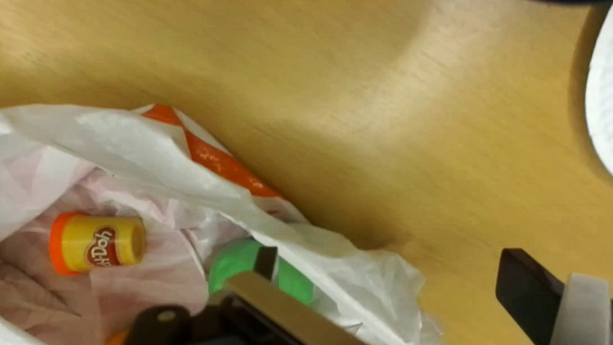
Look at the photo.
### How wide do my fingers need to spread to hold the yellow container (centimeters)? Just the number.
4.0

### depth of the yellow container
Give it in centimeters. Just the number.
31.4

